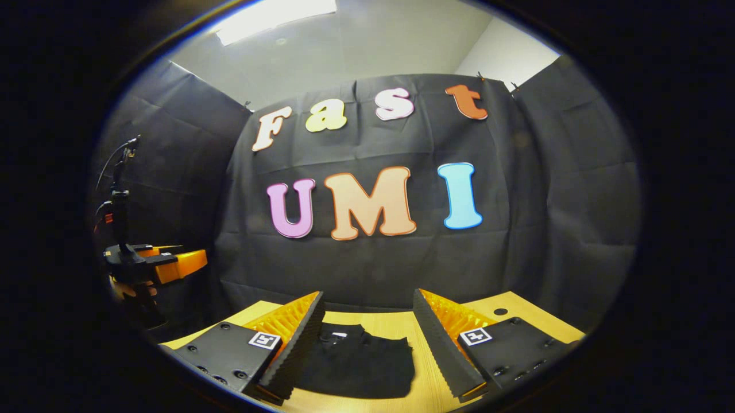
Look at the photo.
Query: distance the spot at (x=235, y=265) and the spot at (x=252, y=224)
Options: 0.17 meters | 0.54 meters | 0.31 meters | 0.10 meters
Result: 0.31 meters
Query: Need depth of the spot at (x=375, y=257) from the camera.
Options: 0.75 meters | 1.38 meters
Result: 0.75 meters
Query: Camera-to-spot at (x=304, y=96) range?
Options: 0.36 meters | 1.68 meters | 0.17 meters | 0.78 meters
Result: 0.78 meters
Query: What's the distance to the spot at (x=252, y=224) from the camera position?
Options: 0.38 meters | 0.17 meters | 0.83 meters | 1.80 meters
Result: 0.83 meters
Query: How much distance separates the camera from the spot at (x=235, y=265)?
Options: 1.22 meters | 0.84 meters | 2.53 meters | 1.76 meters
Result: 0.84 meters
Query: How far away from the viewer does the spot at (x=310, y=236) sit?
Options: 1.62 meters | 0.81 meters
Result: 0.81 meters
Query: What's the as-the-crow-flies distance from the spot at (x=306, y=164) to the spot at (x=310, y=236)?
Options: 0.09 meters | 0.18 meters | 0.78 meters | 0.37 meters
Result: 0.37 meters
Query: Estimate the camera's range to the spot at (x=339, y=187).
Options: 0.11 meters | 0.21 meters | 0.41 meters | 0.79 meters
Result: 0.79 meters
